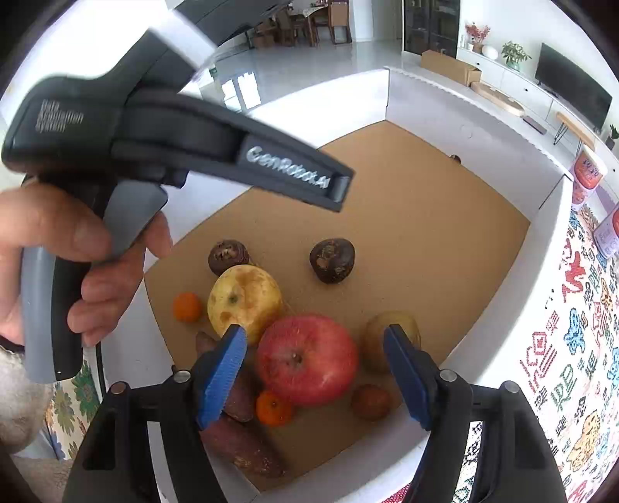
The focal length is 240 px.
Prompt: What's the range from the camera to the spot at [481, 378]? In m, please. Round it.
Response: approx. 0.09 meters

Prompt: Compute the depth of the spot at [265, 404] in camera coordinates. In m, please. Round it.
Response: approx. 0.16 meters

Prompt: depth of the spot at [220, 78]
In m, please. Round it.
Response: approx. 2.19 meters

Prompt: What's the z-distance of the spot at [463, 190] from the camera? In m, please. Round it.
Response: approx. 0.25 meters

